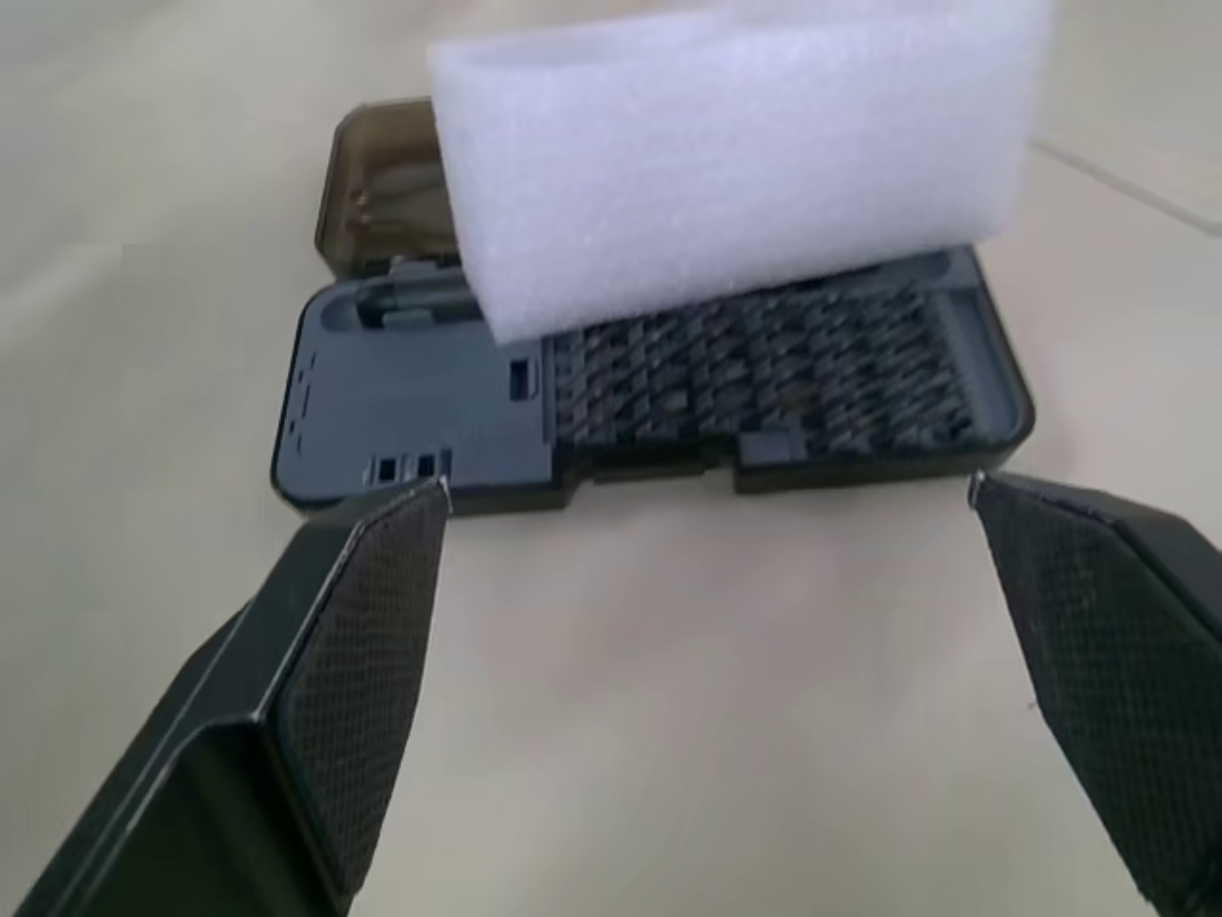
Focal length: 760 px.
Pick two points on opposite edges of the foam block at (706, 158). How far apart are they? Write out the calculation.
Actual span ≈ 15.5 cm
Edge pixels: (451, 196), (1031, 112)
Apparent span = sqrt((1031 - 451)^2 + (196 - 112)^2) = 586 px
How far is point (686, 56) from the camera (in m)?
0.168
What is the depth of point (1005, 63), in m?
0.187
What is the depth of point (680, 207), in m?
0.189
